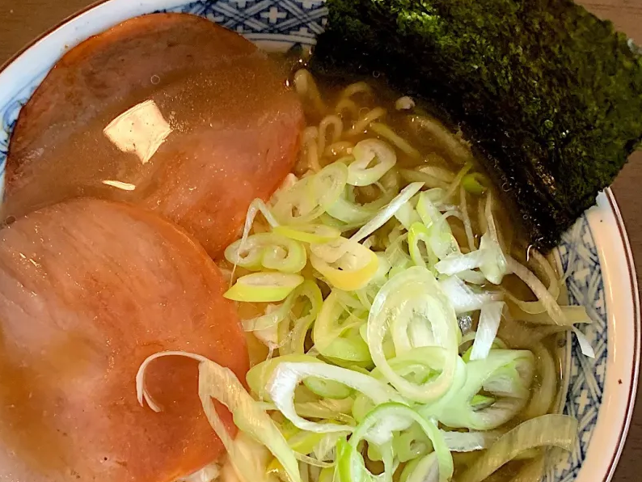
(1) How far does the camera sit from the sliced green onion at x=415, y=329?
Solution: 276 mm
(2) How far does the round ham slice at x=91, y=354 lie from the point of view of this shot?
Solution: 286 mm
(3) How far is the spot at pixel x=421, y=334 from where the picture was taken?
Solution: 275 mm
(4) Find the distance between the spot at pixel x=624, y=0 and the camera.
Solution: 308 mm
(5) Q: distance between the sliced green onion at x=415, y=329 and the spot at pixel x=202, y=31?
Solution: 100 mm
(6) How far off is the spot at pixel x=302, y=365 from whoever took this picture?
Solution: 275 mm
